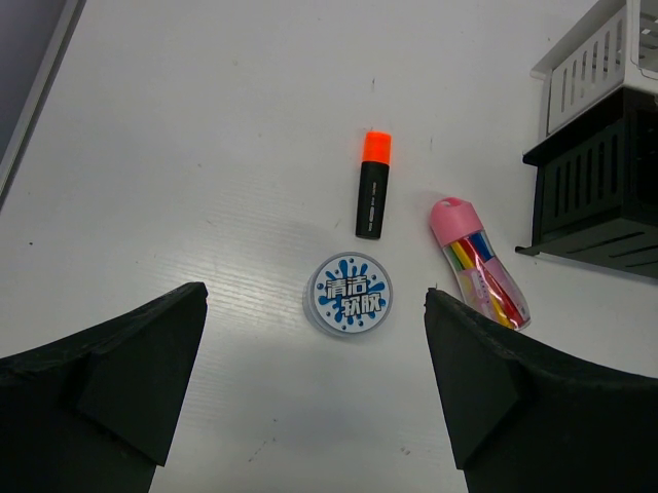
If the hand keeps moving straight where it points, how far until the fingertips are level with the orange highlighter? 21.0 cm.
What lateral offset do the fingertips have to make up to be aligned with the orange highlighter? Right: 4.6 cm.
